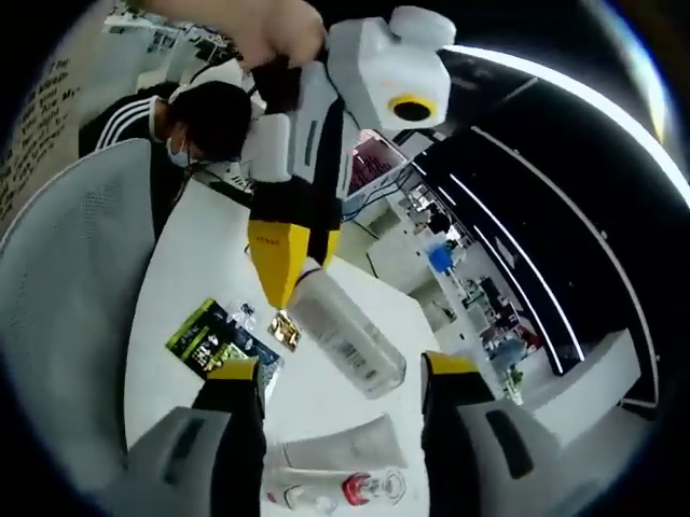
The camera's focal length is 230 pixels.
Between the spot at (415, 289) and the spot at (176, 373), the one more in the foreground is the spot at (176, 373).
The camera is separated from the spot at (319, 336) by 11.9 centimeters.
The estimated depth of the spot at (293, 343) from the camera is 38.3 centimeters.
Measured from the camera, the farther of the spot at (242, 332) and the spot at (468, 294) is the spot at (468, 294).
Looking through the camera, the spot at (403, 305) is about 96.9 centimeters away.
